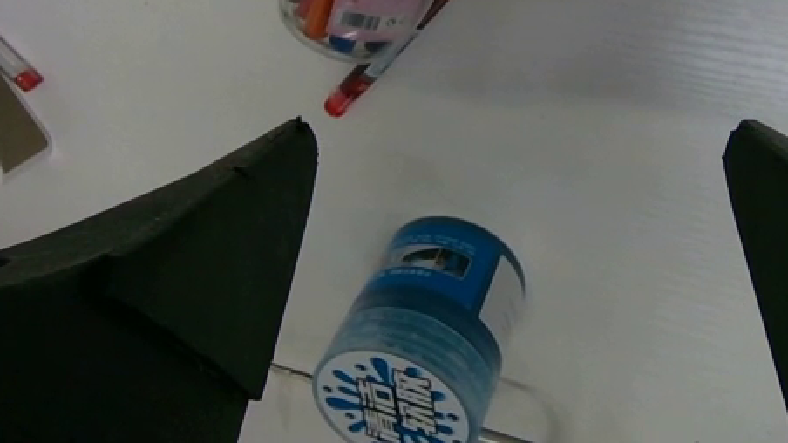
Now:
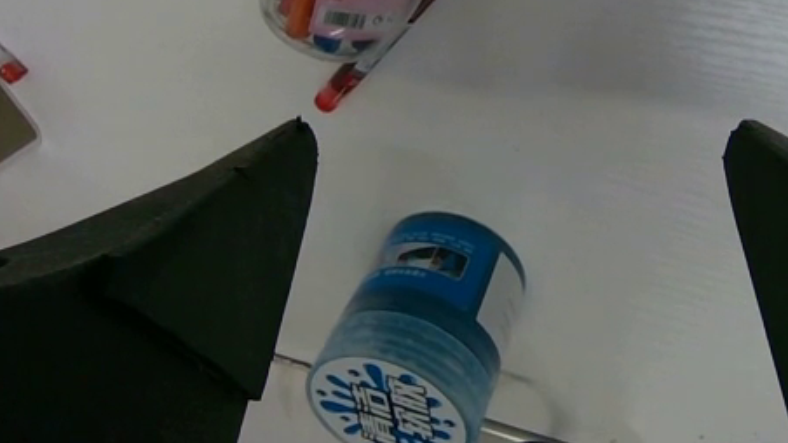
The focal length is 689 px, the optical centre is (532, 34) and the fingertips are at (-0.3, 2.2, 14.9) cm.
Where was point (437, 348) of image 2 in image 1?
[442, 342]
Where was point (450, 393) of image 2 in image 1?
[454, 386]
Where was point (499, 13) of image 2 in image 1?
[503, 20]
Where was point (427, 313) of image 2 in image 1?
[432, 309]
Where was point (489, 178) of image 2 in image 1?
[490, 182]
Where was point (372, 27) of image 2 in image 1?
[385, 28]
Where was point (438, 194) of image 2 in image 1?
[442, 199]
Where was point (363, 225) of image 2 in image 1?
[368, 228]
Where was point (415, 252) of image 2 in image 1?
[419, 253]
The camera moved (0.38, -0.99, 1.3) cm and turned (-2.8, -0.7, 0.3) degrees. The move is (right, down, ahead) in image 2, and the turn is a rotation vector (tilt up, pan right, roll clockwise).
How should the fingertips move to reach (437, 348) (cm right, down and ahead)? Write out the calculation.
Same point in image 1: (442, 342)
Lens distortion: small
Without the rotation = (442, 342) rotated by (2.8, 0.7, -0.3) degrees = (454, 302)
Shift in y = 302 - 348 = -46 px
Pixels from centre = 302 - 34 = 268 px
Depth = (focal length * move down - pixels from centre * move ahead) / shift = (689 * (-0.99) - 268 * 1.3) / (-46) = (-682.11 - 348.4) / (-46) = -1030.51 / (-46) = 22.4 cm
Right of the camera = (x - centre x) * depth / focal length = (437 - 532) * 22.4 / 689 = -3.1 cm
Down from the camera = (y - centre y) * depth / focal length = (348 - 34) * 22.4 / 689 = 10.2 cm
From the fingertips = (right, down, depth) - fingertips = (-3.1, 10.2, 22.4) - (-0.3, 2.2, 14.9) = (-2.8, 8.0, 7.5) cm
Is that point where the fingertips would close? no
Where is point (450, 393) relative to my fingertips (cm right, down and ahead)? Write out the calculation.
Same point in image 1: (454, 386)
Lens distortion: small
Without the rotation = (454, 386) rotated by (2.8, 0.7, -0.3) degrees = (466, 344)
Shift in y = 344 - 393 = -49 px
Pixels from centre = 344 - 34 = 310 px
Depth = (focal length * move down - pixels from centre * move ahead) / shift = (689 * (-0.99) - 310 * 1.3) / (-49) = (-682.11 - 403) / (-49) = -1085.11 / (-49) = 22.1 cm
Right of the camera = (x - centre x) * depth / focal length = (450 - 532) * 22.1 / 689 = -2.6 cm
Down from the camera = (y - centre y) * depth / focal length = (393 - 34) * 22.1 / 689 = 11.5 cm
From the fingertips = (right, down, depth) - fingertips = (-2.6, 11.5, 22.1) - (-0.3, 2.2, 14.9) = (-2.3, 9.3, 7.2) cm
Is that point where the fingertips would close? no
